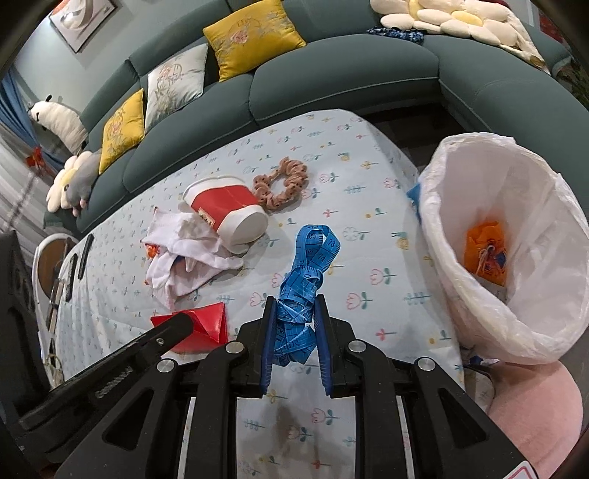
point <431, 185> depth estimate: 18.1cm.
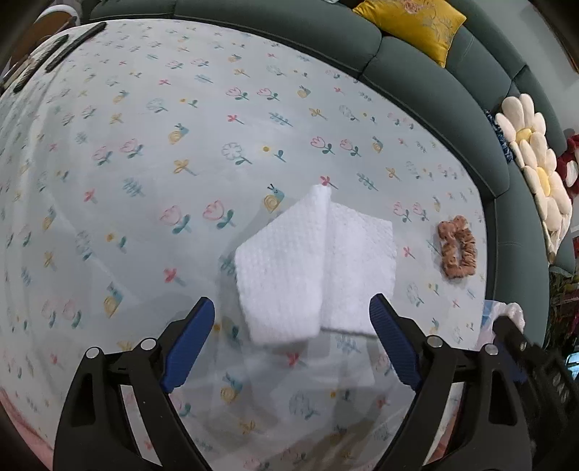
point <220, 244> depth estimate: 14.1cm.
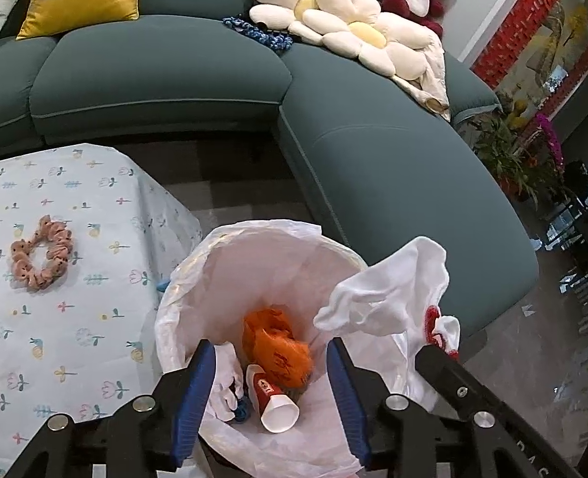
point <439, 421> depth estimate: 6.8cm.
